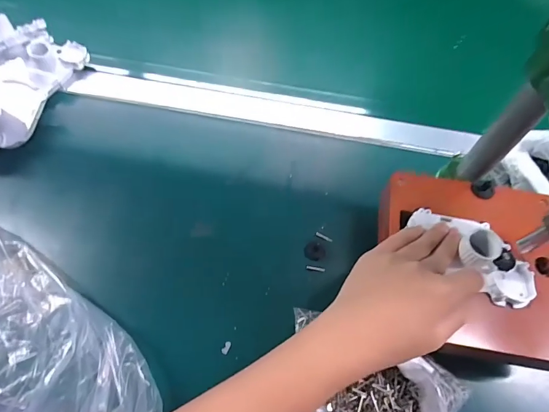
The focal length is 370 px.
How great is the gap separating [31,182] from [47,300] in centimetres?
15.2

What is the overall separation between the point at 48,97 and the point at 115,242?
0.746 ft

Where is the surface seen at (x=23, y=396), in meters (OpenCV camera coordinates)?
(-0.217, 0.165, 0.318)

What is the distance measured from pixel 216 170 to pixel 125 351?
0.209m

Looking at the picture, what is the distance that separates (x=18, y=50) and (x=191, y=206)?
0.313 m

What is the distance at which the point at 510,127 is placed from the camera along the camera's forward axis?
0.306 m

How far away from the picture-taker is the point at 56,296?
1.142ft

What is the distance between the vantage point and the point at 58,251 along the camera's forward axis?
0.371m

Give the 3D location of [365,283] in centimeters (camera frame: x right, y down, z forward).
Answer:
(6.6, 5.6, 26.5)

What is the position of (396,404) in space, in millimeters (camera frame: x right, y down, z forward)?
(100, 163, 301)

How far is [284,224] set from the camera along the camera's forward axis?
1.330 ft

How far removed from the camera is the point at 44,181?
1.388ft

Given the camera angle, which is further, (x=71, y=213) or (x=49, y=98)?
(x=49, y=98)

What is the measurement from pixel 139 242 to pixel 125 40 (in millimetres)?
1711

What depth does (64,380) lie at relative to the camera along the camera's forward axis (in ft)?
1.056

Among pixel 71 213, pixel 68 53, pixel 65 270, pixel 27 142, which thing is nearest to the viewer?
pixel 65 270

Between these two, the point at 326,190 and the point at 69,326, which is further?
the point at 326,190

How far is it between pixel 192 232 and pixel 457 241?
0.843ft

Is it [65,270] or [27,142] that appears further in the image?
[27,142]

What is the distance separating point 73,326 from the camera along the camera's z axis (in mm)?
338

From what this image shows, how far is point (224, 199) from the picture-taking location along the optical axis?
415mm

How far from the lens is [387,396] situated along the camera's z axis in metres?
0.305

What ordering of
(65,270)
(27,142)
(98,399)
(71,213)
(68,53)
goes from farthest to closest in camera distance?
1. (68,53)
2. (27,142)
3. (71,213)
4. (65,270)
5. (98,399)
